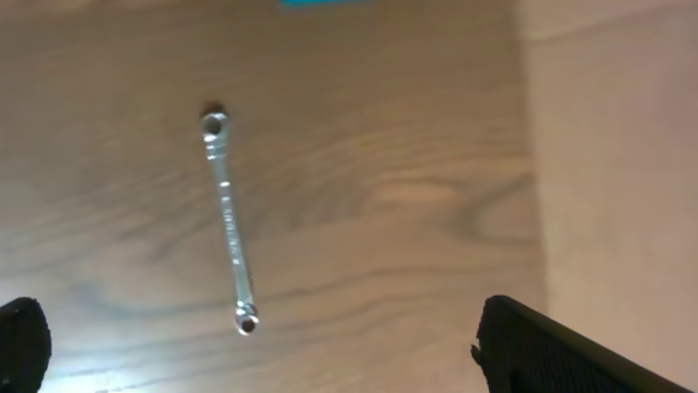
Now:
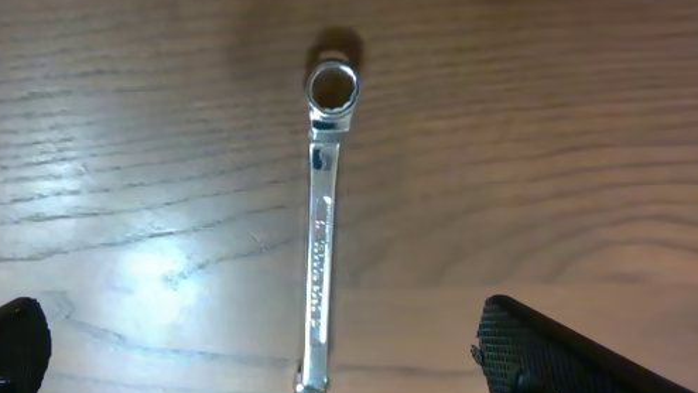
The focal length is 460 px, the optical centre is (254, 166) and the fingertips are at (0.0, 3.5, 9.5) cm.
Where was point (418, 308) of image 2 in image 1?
[294, 246]
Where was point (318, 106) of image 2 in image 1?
[209, 134]
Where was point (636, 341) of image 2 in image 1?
[414, 244]
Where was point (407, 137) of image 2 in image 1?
[257, 147]
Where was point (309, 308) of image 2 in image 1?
[232, 257]
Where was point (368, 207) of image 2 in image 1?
[248, 188]
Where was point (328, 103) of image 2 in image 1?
[213, 133]
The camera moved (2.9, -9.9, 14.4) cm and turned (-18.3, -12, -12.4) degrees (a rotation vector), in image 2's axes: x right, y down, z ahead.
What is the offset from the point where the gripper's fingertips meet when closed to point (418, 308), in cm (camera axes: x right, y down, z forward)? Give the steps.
In image 1: (294, 246)
Lens distortion: small
Corrected for the turn = (294, 246) rotated by (18.3, 12, 12.4) degrees = (391, 116)
Disparity in y = 116 - 308 = -192 px
Pixels from centre = 116 - 166 = -50 px
Depth = (focal length * move down - pixels from centre * move ahead) / disparity = (460 * (-9.9) - (-50) * 14.4) / (-192) = (-4554 - (-720)) / (-192) = -3834 / (-192) = 20.0 cm
Right of the camera = (x - centre x) * depth / focal length = (418 - 254) * 20.0 / 460 = 7.1 cm
Down from the camera = (y - centre y) * depth / focal length = (308 - 166) * 20.0 / 460 = 6.2 cm
Offset = (right, down, depth) - fingertips = (7.1, 6.2, 20.0) - (0.0, 3.5, 9.5) = (7.1, 2.7, 10.5) cm
Between the fingers? no
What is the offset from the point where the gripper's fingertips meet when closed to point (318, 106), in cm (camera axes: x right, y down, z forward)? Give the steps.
In image 1: (209, 134)
Lens distortion: small
Corrected for the turn = (209, 134) rotated by (18.3, 12, 12.4) degrees = (332, -21)
Disparity in y = -21 - 106 = -127 px
Pixels from centre = -21 - 166 = -187 px
Depth = (focal length * move down - pixels from centre * move ahead) / disparity = (460 * (-9.9) - (-187) * 14.4) / (-127) = (-4554 - (-2692.8)) / (-127) = -1861.2 / (-127) = 14.7 cm
Right of the camera = (x - centre x) * depth / focal length = (318 - 254) * 14.7 / 460 = 2.0 cm
Down from the camera = (y - centre y) * depth / focal length = (106 - 166) * 14.7 / 460 = -1.9 cm
Offset = (right, down, depth) - fingertips = (2.0, -1.9, 14.7) - (0.0, 3.5, 9.5) = (2.0, -5.4, 5.2) cm
Between the fingers? no
